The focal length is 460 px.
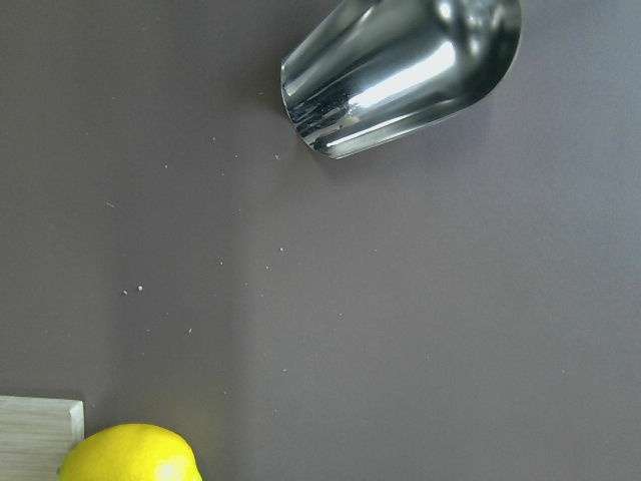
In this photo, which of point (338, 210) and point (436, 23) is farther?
point (338, 210)

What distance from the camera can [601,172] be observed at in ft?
1.044

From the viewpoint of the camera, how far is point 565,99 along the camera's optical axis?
0.313m

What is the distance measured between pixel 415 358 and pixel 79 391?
9.64 inches

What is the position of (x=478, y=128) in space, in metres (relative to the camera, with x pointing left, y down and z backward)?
(-0.106, -0.075, -0.315)

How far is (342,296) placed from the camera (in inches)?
12.93

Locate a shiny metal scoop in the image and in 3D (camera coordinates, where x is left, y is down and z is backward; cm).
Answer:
(401, 70), at (-4.9, -10.4, -28.6)

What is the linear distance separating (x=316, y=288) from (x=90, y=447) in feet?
0.589

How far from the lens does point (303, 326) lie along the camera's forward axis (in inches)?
13.03

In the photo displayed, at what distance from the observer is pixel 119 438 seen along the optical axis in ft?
0.990

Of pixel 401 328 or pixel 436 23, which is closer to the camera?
pixel 436 23

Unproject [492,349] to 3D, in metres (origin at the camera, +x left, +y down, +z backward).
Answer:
(-0.122, 0.079, -0.332)

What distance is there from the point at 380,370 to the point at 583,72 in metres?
0.248

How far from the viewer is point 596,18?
0.307 meters

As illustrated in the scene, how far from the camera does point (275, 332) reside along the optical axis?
332 mm

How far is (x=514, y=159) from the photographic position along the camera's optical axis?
318 mm

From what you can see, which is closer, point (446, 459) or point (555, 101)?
point (555, 101)

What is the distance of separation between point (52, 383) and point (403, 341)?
25.6 centimetres
